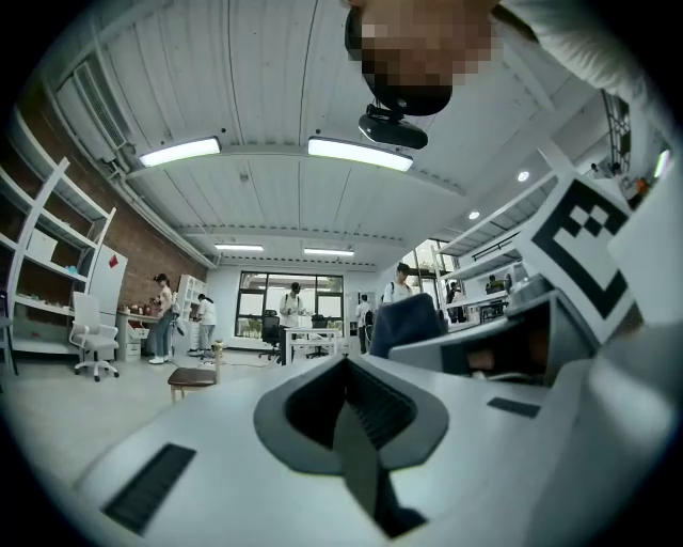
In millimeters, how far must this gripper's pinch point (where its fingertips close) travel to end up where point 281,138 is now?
2347

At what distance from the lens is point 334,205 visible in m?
2.816

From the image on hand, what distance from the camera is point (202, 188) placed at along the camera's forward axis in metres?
2.020

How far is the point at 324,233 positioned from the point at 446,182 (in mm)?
2627

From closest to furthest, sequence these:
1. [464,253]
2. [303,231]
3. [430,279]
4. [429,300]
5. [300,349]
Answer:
[429,300], [464,253], [303,231], [300,349], [430,279]

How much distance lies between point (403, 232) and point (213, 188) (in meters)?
4.017

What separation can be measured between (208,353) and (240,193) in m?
3.377

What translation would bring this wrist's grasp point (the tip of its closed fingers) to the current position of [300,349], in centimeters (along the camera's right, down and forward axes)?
(-120.2, 210.4, 412.1)

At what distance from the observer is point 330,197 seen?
2598mm

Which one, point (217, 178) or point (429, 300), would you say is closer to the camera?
point (429, 300)

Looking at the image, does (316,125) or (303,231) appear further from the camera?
(303,231)

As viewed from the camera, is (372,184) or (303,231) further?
(303,231)

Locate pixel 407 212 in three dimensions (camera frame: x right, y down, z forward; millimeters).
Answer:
(1286, -1234, 2968)

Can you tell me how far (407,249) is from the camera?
13.696 ft

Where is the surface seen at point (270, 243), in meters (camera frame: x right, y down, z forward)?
(-1.911, -0.817, 4.019)

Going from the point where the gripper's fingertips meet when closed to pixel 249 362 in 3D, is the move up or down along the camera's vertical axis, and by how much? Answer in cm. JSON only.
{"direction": "down", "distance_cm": 187.2}

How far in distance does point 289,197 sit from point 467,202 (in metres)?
3.280

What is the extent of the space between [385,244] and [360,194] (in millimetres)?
1694

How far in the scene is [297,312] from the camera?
110.26 inches

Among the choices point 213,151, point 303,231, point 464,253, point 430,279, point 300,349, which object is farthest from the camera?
point 430,279

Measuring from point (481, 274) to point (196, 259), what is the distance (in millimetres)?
6527

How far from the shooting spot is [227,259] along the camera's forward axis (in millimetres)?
4529

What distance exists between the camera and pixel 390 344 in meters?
0.132

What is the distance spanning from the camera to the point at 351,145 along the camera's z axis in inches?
54.62

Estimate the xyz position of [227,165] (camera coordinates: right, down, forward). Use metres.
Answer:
(-1.639, -1.557, 1.749)

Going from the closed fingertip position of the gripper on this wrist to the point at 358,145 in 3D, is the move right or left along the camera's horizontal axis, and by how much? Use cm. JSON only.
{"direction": "right", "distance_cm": 15.0}

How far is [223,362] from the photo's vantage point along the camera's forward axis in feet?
8.859
